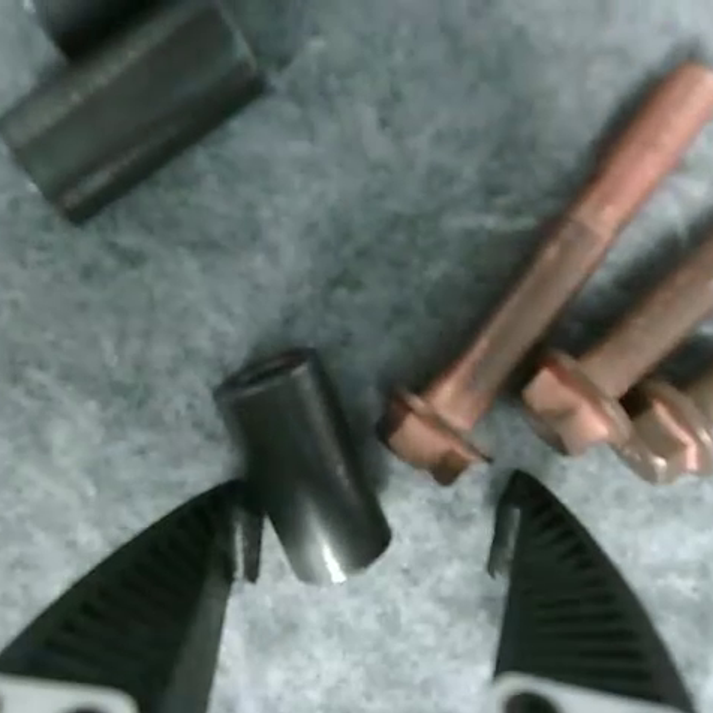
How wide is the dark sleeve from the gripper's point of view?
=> Looks like 1.8 cm.
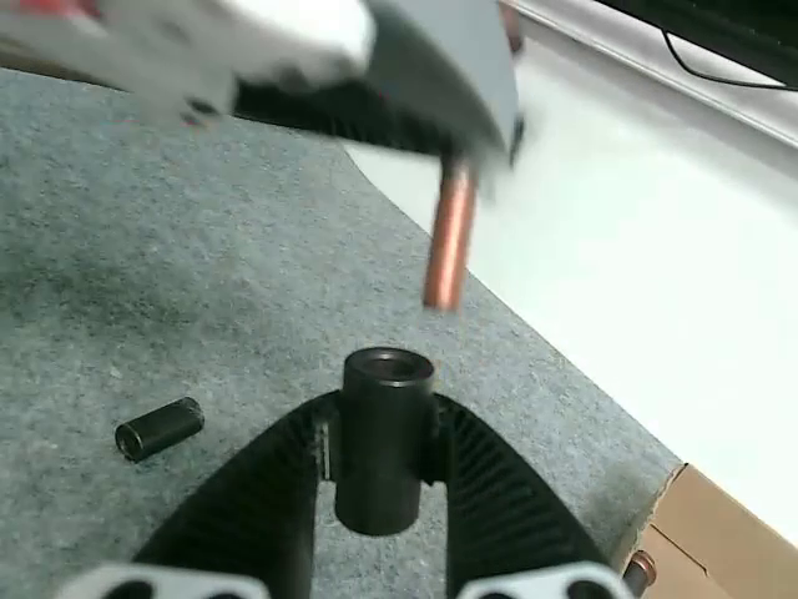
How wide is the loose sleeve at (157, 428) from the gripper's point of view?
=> Looks like 1.8 cm.
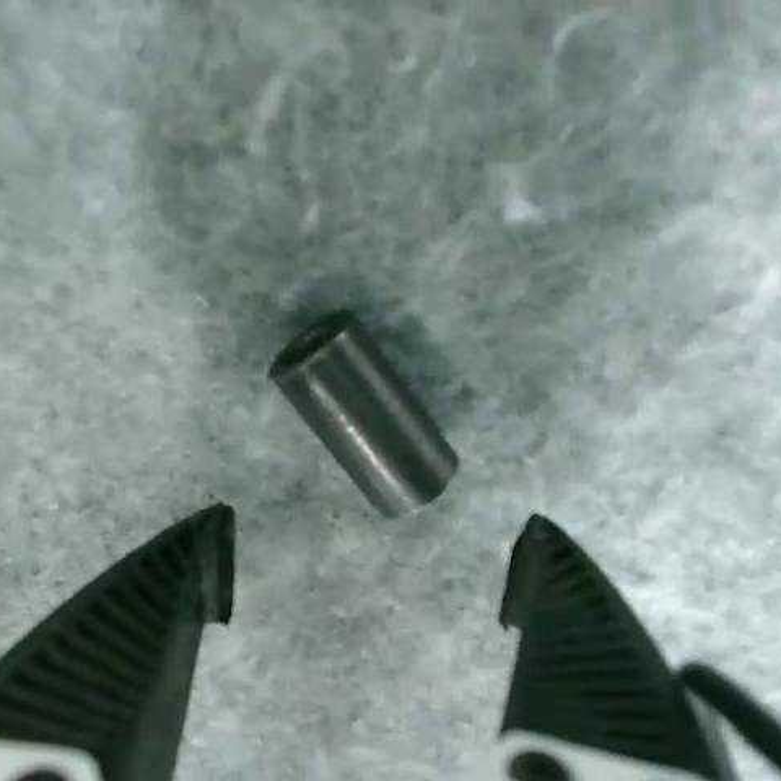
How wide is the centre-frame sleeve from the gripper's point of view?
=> Looks like 1.9 cm.
